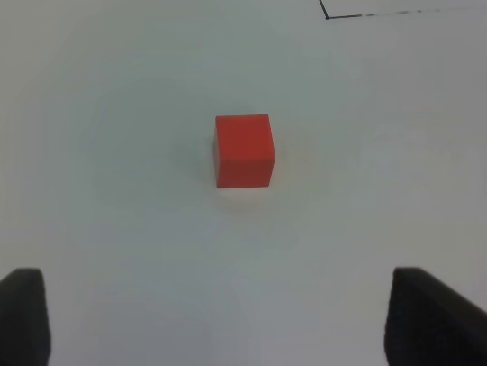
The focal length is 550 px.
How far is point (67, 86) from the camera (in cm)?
47.7
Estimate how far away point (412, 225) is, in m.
0.399
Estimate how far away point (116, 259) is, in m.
0.381
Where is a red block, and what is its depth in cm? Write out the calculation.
Location: (244, 151)
Edges: (243, 115), (245, 186)
Size in the image = √((245 - 243)² + (186 - 115)²) = 71 px
Actual size ≈ 5.4 cm
Depth = focal length · actual size / size in the image = 550 · 5.4 / 71 = 41.8 cm
